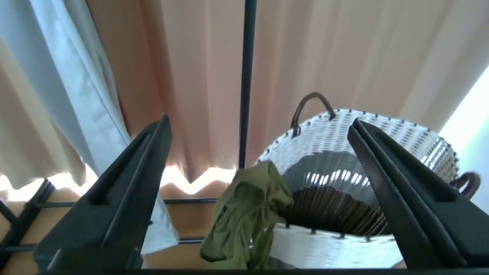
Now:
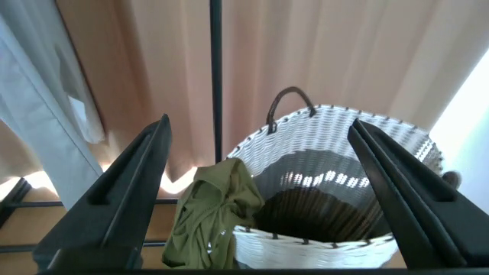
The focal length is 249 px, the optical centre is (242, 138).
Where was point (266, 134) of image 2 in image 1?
[291, 137]
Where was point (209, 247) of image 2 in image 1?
[251, 243]
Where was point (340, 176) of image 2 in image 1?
[355, 175]
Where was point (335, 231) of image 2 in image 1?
[350, 228]
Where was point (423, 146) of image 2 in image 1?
[437, 147]
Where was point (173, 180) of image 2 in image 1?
[190, 181]
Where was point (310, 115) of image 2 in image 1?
[330, 119]
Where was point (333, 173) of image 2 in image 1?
[348, 173]
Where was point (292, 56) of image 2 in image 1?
[309, 62]
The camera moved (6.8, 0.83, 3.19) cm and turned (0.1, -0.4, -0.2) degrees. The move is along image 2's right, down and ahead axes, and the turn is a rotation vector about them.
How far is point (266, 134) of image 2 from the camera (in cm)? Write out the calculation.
In image 1: (291, 137)
Lens distortion: small
With the camera's turn undone = (291, 137) rotated by (-0.1, 0.4, 0.2) degrees = (293, 138)
Disparity in x = 293 − 266 = 27 px
Pixels from centre = 293 − 242 = 51 px
Depth = (focal length × move right − pixels from centre × move ahead) ÷ disparity = (249 × 6.8 − 51 × 3.19) ÷ 27 = (1693.2 − 162.69) ÷ 27 = 1530.51 ÷ 27 = 56.7 cm
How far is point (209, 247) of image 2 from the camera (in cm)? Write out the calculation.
In image 1: (251, 243)
Lens distortion: small
With the camera's turn undone = (251, 243) rotated by (-0.1, 0.4, 0.2) degrees = (252, 244)
Disparity in x = 252 − 209 = 43 px
Pixels from centre = 252 − 242 = 10 px
Depth = (focal length × move right − pixels from centre × move ahead) ÷ disparity = (249 × 6.8 − 10 × 3.19) ÷ 43 = (1693.2 − 31.9) ÷ 43 = 1661.3 ÷ 43 = 38.6 cm
